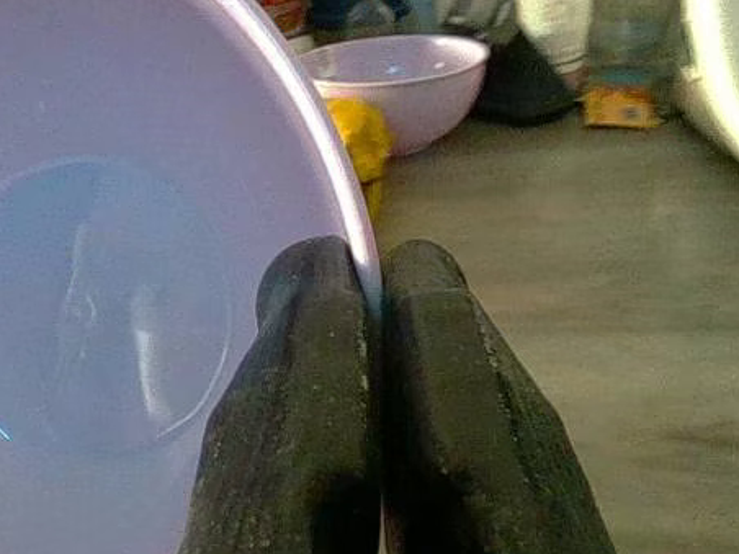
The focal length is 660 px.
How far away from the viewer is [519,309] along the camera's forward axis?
1.046 feet

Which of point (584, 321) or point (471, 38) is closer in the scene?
point (584, 321)

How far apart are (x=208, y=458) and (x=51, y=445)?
0.096 meters

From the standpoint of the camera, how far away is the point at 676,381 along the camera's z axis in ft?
0.880

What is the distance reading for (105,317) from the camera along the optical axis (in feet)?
0.444

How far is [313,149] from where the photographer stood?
85 mm

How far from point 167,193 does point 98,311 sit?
31mm

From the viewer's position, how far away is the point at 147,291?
0.133m

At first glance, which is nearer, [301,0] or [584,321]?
[584,321]

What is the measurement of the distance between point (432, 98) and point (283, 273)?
36.7 cm

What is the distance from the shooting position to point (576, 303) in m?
0.322

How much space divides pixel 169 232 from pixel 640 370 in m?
0.215

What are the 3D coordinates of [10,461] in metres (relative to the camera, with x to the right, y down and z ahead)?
(-0.078, 0.040, 0.140)

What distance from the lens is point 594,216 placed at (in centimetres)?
39.9

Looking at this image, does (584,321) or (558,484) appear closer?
(558,484)

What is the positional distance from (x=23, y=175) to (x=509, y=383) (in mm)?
110

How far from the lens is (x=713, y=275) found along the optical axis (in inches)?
13.14

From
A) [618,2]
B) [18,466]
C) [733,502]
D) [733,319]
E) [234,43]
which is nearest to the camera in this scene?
[234,43]

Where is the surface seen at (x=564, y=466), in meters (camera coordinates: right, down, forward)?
(0.018, 0.018, 0.063)

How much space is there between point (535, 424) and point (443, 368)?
10 mm

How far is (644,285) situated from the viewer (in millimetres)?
330

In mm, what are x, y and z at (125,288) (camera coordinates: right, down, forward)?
(-50, 2, 134)

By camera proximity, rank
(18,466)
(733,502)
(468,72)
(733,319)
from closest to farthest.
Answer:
(18,466) < (733,502) < (733,319) < (468,72)
